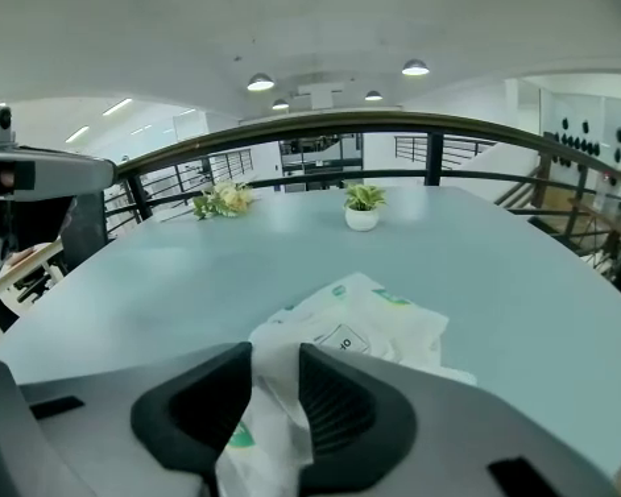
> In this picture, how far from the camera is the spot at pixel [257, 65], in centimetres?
373 cm
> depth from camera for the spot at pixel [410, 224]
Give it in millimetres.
397 mm
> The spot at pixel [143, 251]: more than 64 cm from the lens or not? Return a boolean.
false
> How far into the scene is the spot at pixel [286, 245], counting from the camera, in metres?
0.35 m
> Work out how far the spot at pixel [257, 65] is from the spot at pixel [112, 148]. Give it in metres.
4.70 m
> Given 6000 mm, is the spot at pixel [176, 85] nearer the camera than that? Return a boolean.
true
